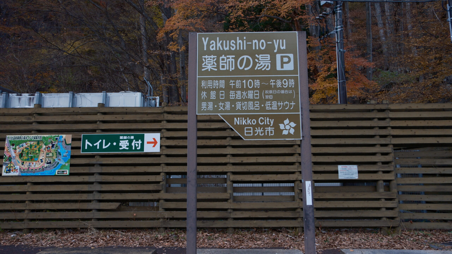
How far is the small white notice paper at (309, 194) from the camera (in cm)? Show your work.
Opposite edges: (308, 180), (309, 205)
Physical size ~ 36.5 cm
Size in the image = sqrt((309 - 308)**2 + (205 - 180)**2) = 25 px
Focal length ~ 280 px
Depth = focal length * physical size / size in the image = 280 * 36.5 / 25 = 408.8 cm
